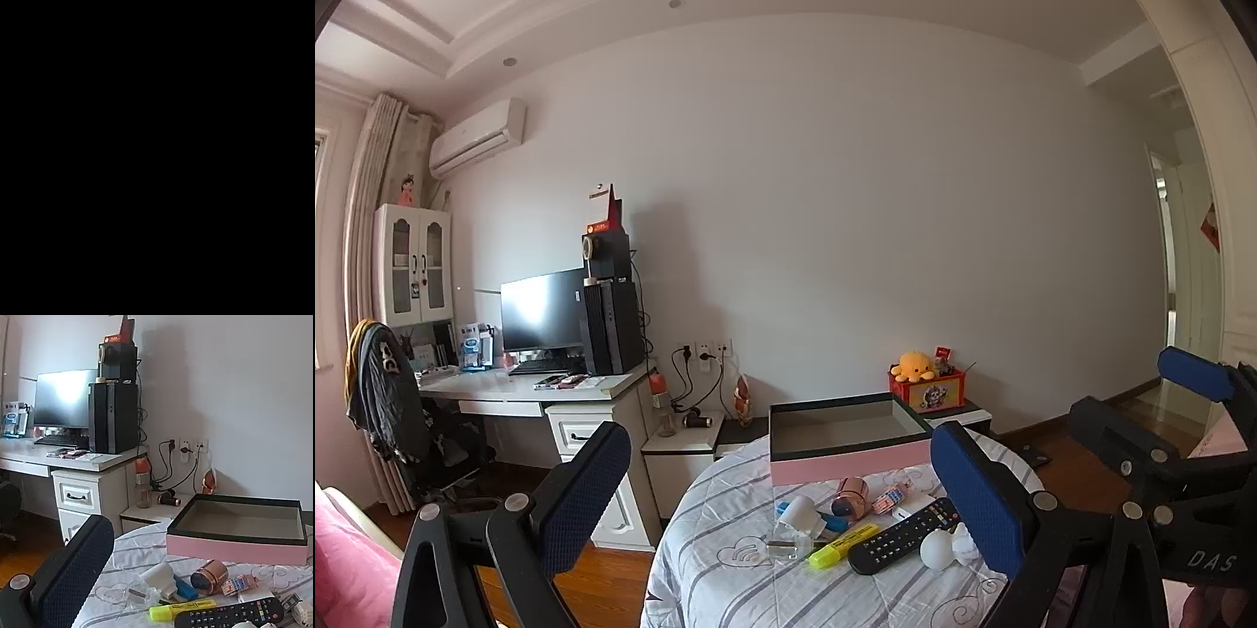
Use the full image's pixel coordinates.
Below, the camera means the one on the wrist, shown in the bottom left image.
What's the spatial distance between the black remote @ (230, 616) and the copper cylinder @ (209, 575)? The distance of the black remote @ (230, 616) from the copper cylinder @ (209, 575) is about 10 cm.
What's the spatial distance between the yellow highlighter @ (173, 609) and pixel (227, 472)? The distance of the yellow highlighter @ (173, 609) from pixel (227, 472) is about 134 cm.
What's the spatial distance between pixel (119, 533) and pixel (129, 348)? The distance of pixel (119, 533) from pixel (129, 348) is about 100 cm.
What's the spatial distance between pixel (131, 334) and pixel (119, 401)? The distance of pixel (131, 334) from pixel (119, 401) is about 41 cm.
